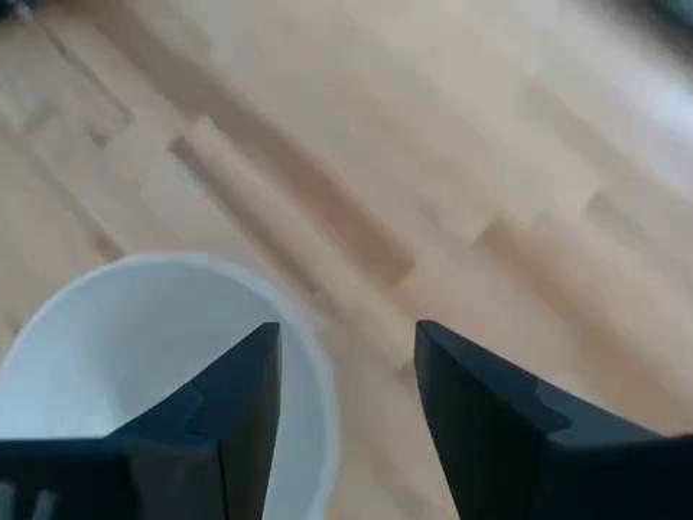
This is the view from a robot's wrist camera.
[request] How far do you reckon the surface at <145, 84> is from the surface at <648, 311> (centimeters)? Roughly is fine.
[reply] 48 cm
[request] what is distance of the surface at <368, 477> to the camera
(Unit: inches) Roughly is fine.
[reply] 14 in
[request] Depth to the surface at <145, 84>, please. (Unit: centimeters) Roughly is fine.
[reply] 42 cm
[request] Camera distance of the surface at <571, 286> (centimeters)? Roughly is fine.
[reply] 40 cm
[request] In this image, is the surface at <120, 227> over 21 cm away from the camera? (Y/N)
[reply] Y
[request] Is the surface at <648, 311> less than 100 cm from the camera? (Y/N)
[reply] Y
